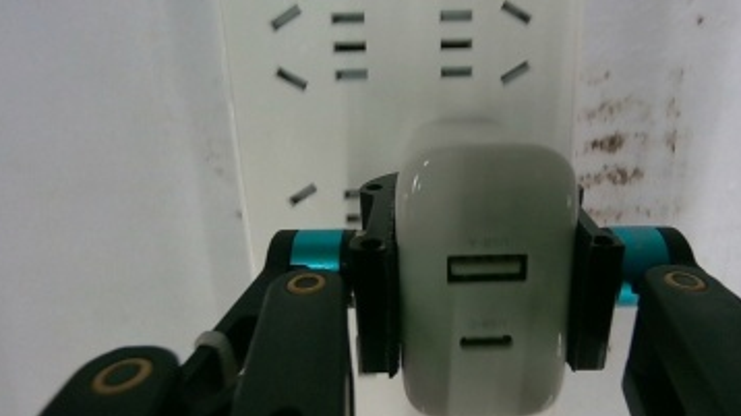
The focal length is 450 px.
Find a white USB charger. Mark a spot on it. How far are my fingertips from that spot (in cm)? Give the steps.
Where the fingertips would meet: at (459, 239), depth ≈ 11.2 cm
White USB charger: at (487, 276), depth ≈ 8.3 cm
Forward = object depth - fingertip depth = 8.3 - 11.2 = -2.9 cm
Right of the fingertips ≈ 0.3 cm
Down from the fingertips ≈ 0.5 cm
Total distance = √(forward² + right² + down²) = √((-2.9)² + 0.3² + 0.5²) = 3.0 cm
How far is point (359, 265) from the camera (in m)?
0.079
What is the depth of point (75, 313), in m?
0.151
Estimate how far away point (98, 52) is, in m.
0.129
